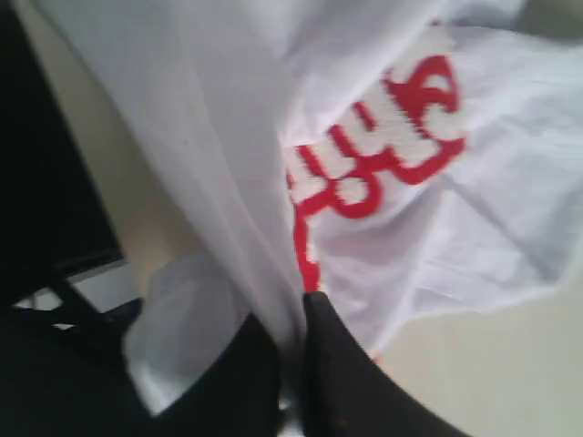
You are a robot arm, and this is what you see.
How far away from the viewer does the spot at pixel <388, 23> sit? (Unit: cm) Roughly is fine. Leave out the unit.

28

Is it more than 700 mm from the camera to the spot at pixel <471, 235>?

No

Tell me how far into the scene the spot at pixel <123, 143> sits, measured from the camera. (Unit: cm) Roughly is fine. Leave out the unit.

31

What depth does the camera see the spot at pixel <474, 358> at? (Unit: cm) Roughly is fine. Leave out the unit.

34

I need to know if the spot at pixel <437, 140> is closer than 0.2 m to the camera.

No

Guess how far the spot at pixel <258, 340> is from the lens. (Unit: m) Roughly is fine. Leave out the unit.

0.09

